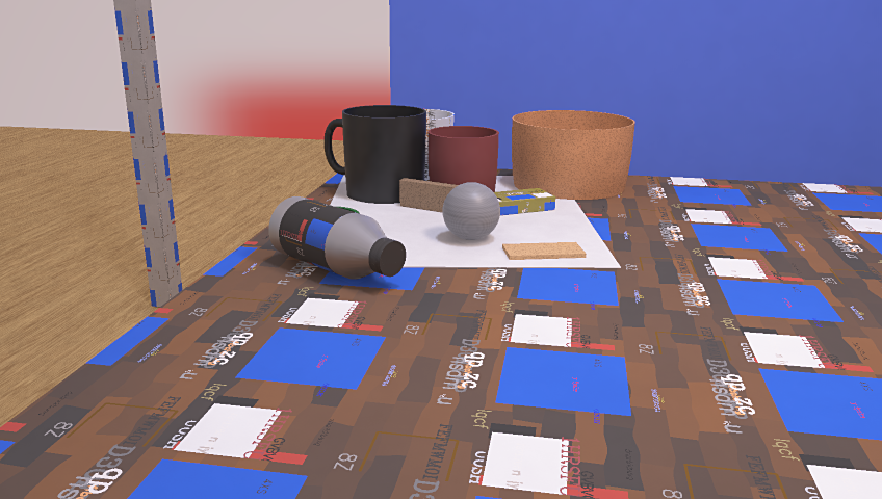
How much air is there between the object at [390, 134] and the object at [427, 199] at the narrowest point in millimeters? 7
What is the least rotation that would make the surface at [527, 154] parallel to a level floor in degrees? 88
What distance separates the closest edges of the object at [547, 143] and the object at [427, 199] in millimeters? 117
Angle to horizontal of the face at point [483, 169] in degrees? 88
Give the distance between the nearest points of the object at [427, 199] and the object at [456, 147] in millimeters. 20
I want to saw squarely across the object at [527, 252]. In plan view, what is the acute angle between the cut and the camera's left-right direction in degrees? 83
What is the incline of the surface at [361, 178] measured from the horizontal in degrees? 88
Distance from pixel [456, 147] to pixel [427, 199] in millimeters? 66
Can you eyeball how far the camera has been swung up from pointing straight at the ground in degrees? 71
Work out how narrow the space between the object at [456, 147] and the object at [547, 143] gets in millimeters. 36
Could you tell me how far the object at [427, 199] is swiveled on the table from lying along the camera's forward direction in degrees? 63
